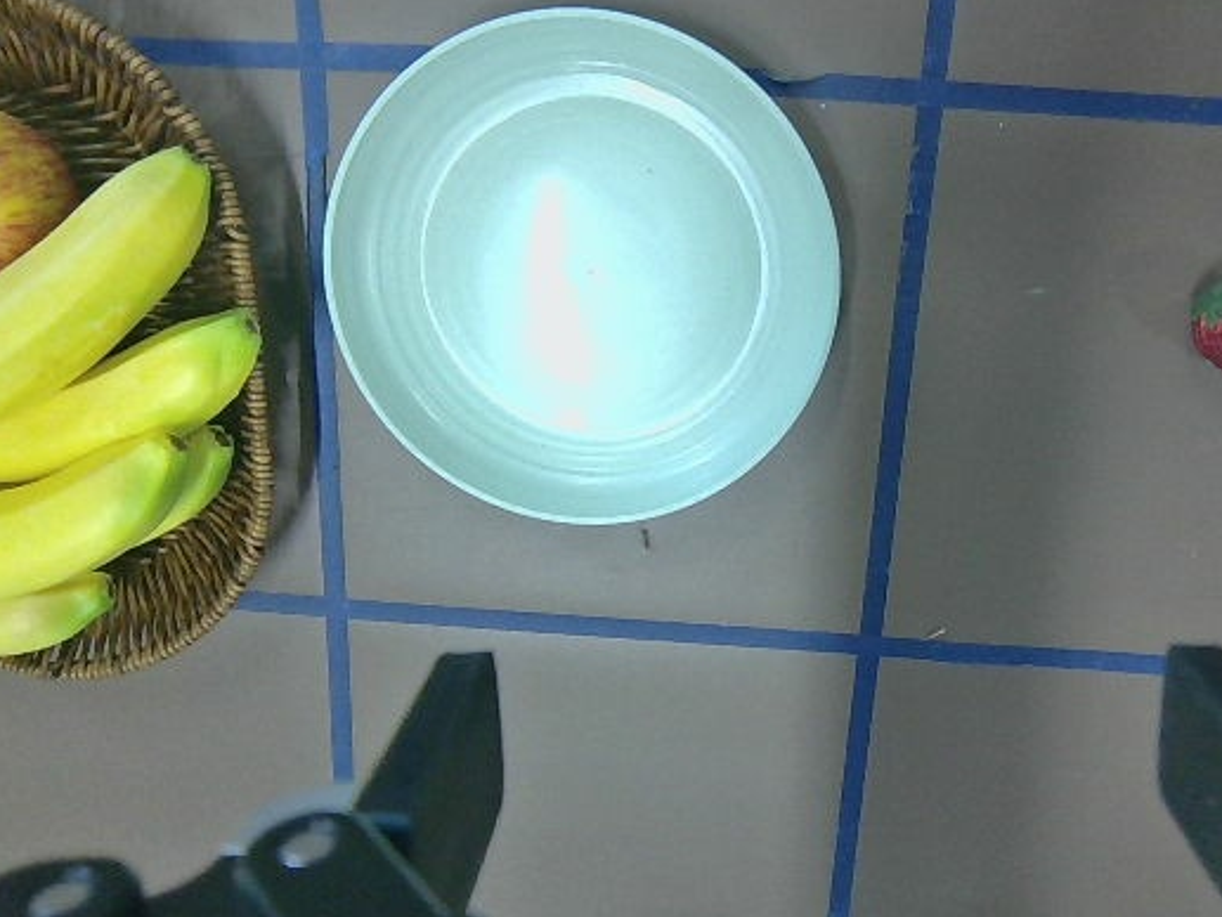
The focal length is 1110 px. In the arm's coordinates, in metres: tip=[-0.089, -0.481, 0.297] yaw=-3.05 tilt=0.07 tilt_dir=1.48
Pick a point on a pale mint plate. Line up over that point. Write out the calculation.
Pale mint plate: at (585, 254)
Spot straight below the gripper: (803, 307)
Gap right in the picture ≈ -0.087 m
Gap up in the picture ≈ 0.020 m
Picture right, in the arm's axes = (cos(yaw), sin(yaw)) = (cos(-3.05), sin(-3.05)) = (-0.996, -0.091)
Picture up, in the arm's axes = (-sin(yaw), cos(yaw)) = (0.091, -0.996)
Move = gap right × picture right + gap up × picture up = -0.087 × (-0.996, -0.091) + 0.020 × (0.091, -0.996) = (0.088, -0.012) m
Goal = tip + move = (-0.089, -0.481) + (0.088, -0.012) = (-0.001, -0.493) m
Distance to move = √(0.088² + (-0.012)²) = 0.089 m
Lined up to begin with (within 0.02 m)? 0.089 ≥ 0.02, so no
